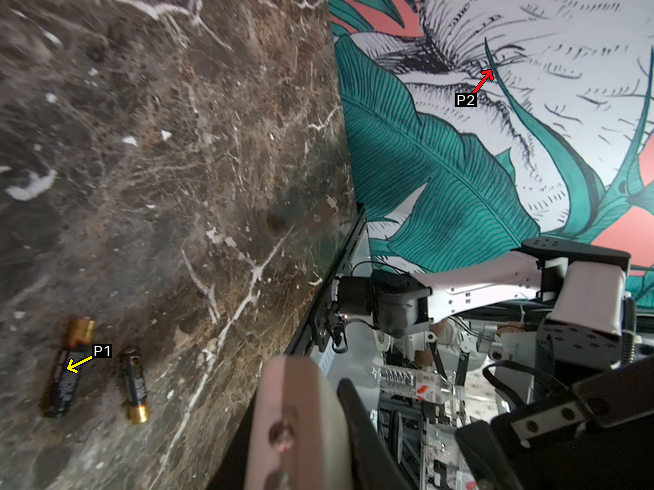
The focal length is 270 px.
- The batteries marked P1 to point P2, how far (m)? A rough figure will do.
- 0.70 m
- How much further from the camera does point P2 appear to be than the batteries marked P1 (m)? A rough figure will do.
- 0.41 m
